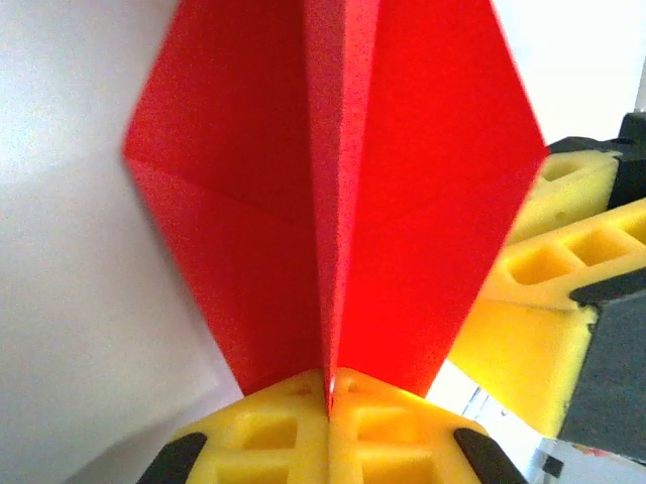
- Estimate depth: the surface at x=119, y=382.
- 76 mm
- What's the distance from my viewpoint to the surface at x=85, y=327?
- 69 mm
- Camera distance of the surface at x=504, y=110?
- 63 mm
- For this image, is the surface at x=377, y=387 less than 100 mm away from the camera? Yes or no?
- yes
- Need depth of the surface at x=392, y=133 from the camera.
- 65 mm
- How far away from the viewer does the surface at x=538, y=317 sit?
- 74 mm
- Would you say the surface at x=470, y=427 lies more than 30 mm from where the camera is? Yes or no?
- yes
